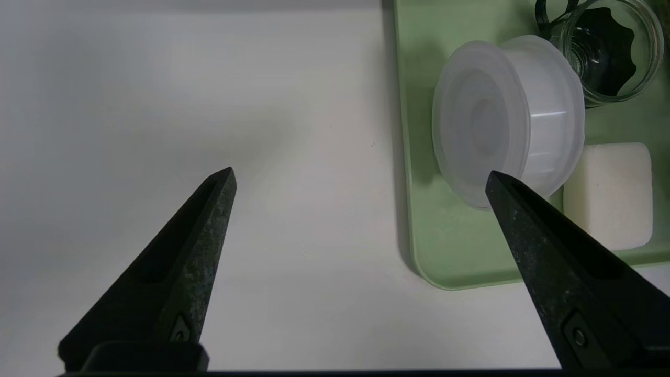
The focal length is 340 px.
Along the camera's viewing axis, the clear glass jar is 260 millimeters out.
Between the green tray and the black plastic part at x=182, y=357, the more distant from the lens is the green tray.
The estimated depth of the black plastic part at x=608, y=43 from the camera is 262 millimeters.
